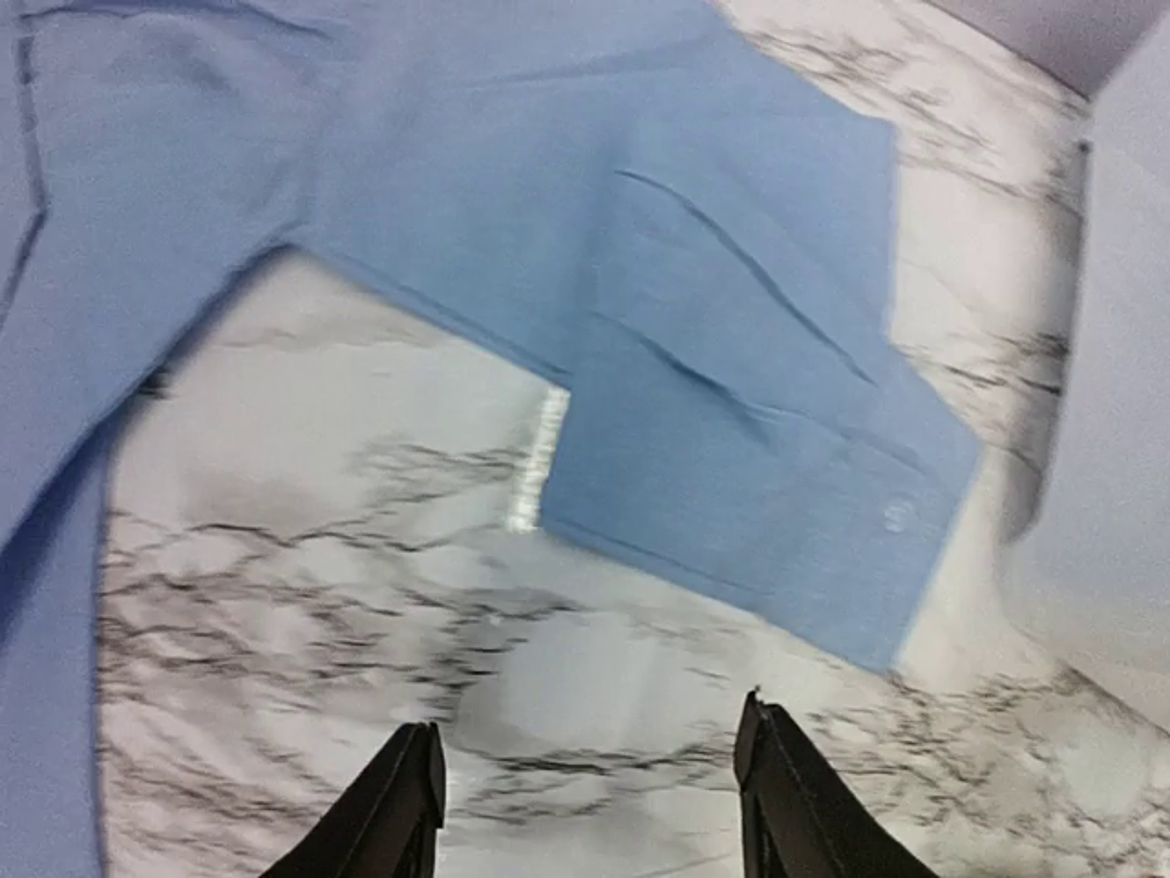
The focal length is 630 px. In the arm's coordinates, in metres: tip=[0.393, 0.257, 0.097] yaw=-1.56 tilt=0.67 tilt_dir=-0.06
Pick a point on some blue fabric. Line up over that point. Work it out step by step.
Blue fabric: pixel (607, 192)
Going straight down, the gripper lands at: (557, 672)
Offset right in the image ≈ 0.019 m
Offset up in the image ≈ 0.157 m
Image right, in the arm's axes = (cos(yaw), sin(yaw)) = (cos(-1.56), sin(-1.56)) = (0.011, -1.000)
Image up, in the arm's axes = (-sin(yaw), cos(yaw)) = (1.000, 0.011)
Move = offset right × image right + offset up × image up = 0.019 × (0.011, -1.000) + 0.157 × (1.000, 0.011) = (0.157, -0.017) m
Goal = tip + move = (0.393, 0.257) + (0.157, -0.017) = (0.550, 0.240) m
Length of the move = √(0.157² + (-0.017)²) = 0.158 m
Lined up to begin with (within 0.02 m)? 0.158 ≥ 0.02, so no
